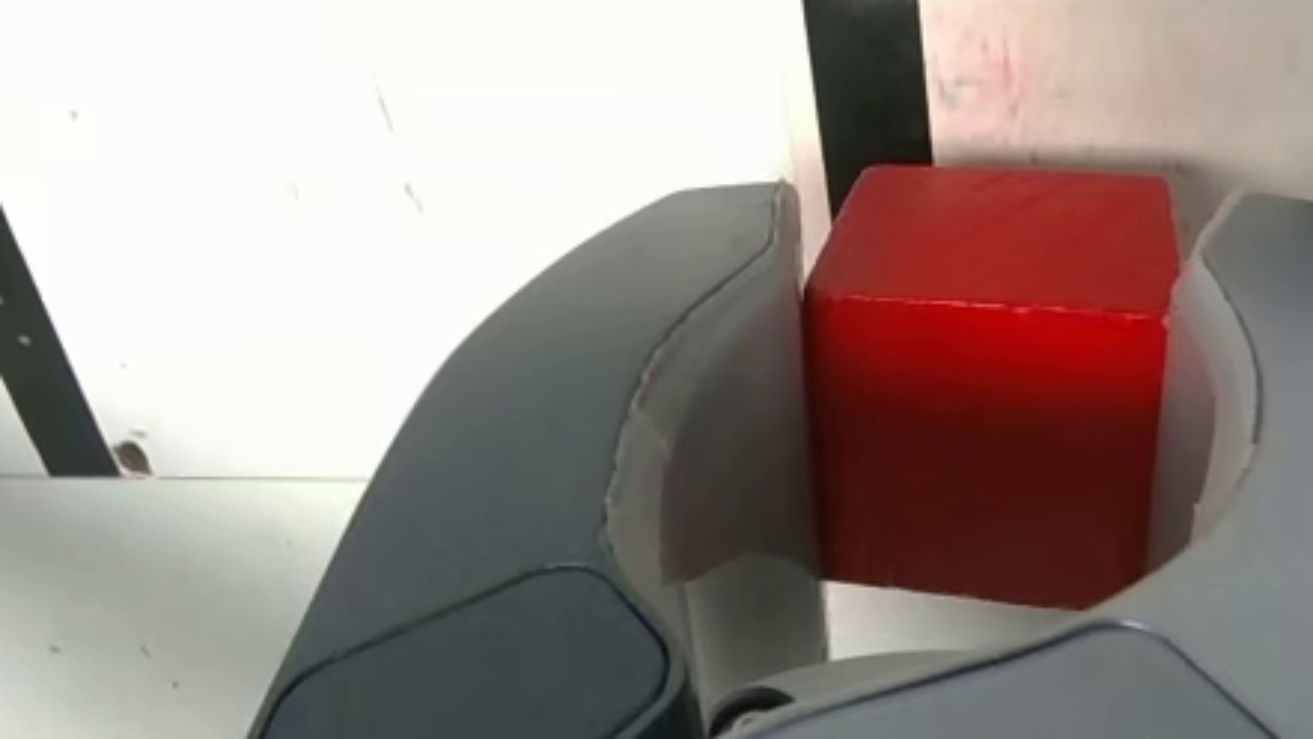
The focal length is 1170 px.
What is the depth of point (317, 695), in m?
0.070
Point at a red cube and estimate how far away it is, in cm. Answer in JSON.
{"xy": [1031, 359], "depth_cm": 11.9}
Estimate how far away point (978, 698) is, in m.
0.061
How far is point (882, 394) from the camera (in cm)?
12.5
